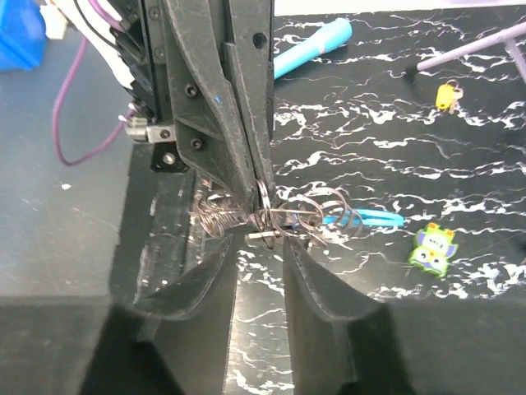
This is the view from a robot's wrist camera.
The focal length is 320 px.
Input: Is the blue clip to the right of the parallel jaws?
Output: yes
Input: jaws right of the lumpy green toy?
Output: no
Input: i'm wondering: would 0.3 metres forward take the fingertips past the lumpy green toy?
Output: yes
